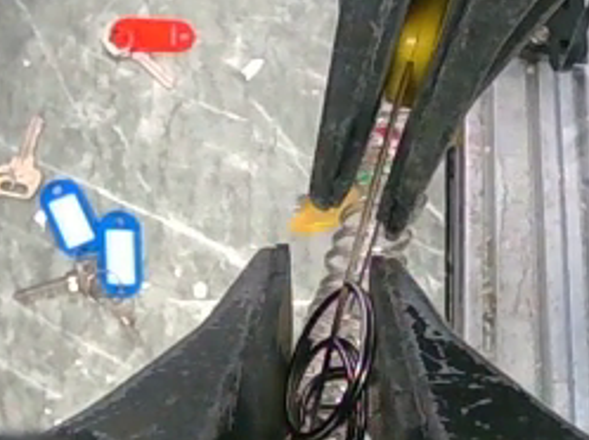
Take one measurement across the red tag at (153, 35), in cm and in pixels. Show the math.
Physical size ≈ 5.1 cm
Edges: (109, 35), (195, 35)
Size in pixels = 195 − 109 = 86 px
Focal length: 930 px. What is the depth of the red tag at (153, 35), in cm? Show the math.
Distance = focal length × physical size ÷ size in pixels = 930 × 5.1 ÷ 86 = 55.2 cm
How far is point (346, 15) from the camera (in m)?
0.139
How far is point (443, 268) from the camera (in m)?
0.525
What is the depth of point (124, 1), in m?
0.568
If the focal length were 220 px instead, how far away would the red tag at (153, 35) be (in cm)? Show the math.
Distance = focal length × physical size ÷ size in pixels = 220 × 5.1 ÷ 86 = 13.0 cm
